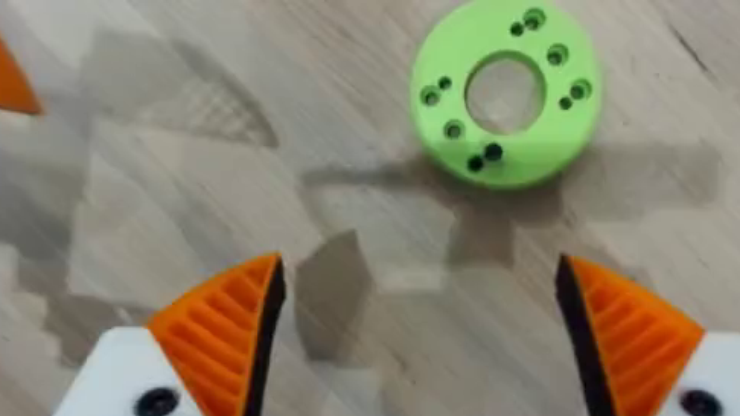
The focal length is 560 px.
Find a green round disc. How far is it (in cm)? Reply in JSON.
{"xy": [492, 31], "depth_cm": 25.5}
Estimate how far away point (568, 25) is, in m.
0.25
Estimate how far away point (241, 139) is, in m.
0.28
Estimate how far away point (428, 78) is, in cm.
25.9
